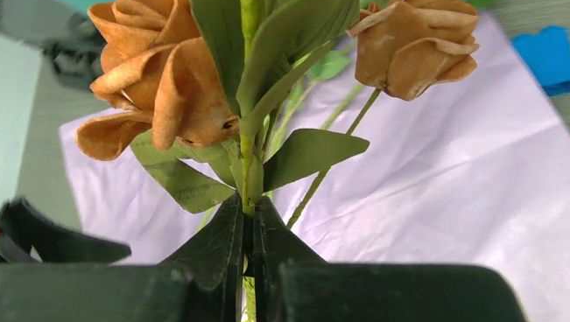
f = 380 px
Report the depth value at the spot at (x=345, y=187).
349 mm
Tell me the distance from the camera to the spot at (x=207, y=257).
82 mm
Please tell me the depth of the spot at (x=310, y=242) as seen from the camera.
363 mm
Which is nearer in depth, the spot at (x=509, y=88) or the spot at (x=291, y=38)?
the spot at (x=291, y=38)
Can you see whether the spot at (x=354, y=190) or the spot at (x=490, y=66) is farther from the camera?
the spot at (x=354, y=190)
